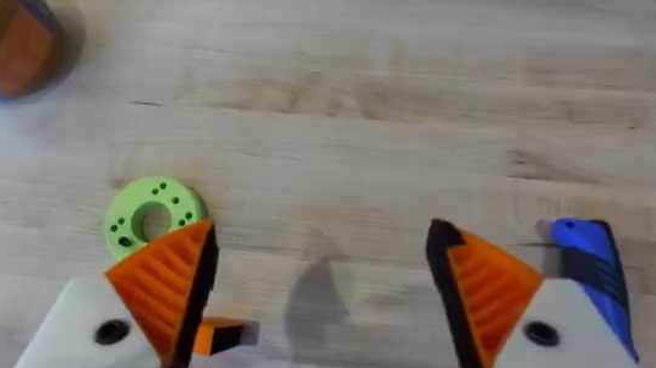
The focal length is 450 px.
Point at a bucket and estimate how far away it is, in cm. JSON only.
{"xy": [1, 61], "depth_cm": 39.8}
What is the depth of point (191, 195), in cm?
40.3
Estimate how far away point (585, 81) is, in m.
0.414
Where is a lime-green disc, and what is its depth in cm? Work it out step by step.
Position in the image: (157, 190)
Edges: (103, 232), (189, 189)
Apparent span = √((189 - 103)² + (232 - 189)²) = 96 px
Real span ≈ 8.7 cm
Distance from the camera = focal length × real span / apparent span = 450 × 8.7 / 96 = 40.8 cm
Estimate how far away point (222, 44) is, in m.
0.454
